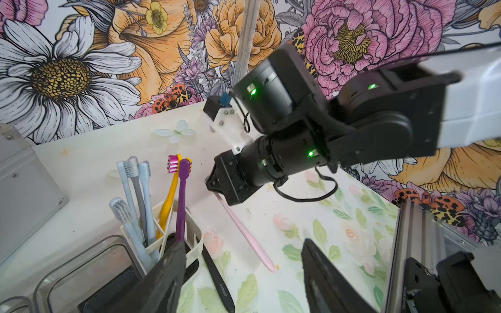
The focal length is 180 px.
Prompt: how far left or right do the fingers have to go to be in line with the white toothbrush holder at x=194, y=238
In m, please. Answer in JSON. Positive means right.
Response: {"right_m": -0.075}

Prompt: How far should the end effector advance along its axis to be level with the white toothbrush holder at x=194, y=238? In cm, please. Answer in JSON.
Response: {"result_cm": 11.4}

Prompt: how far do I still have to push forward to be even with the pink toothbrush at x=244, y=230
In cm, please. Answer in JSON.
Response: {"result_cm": 18.5}

